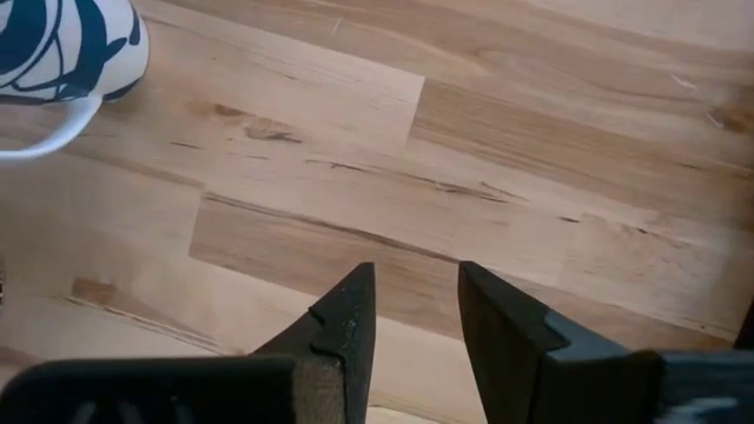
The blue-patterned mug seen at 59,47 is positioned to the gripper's left.
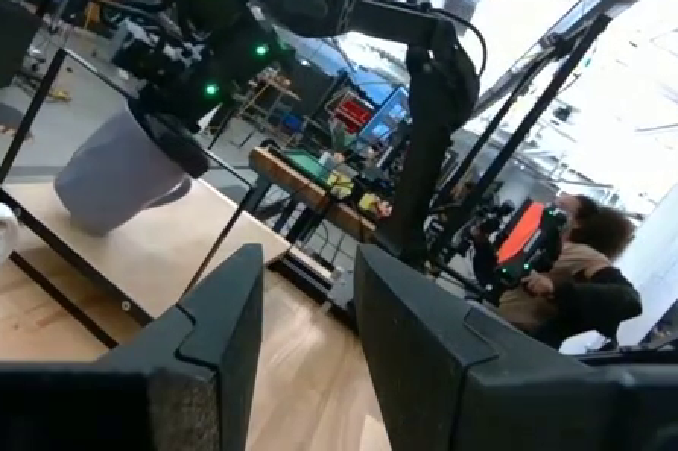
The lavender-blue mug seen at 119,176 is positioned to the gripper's left.
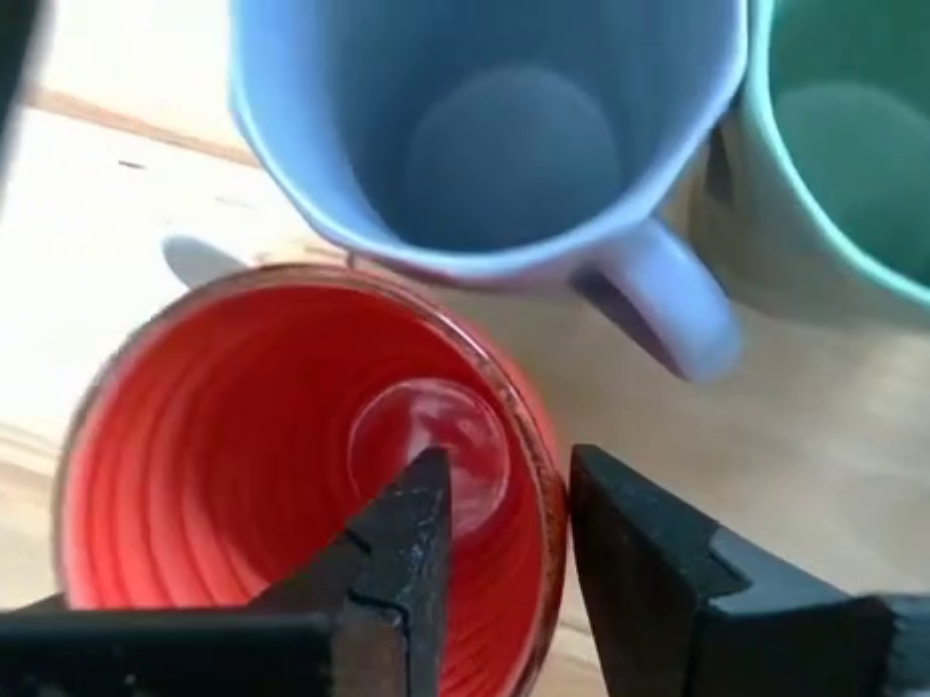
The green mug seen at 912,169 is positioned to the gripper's right.
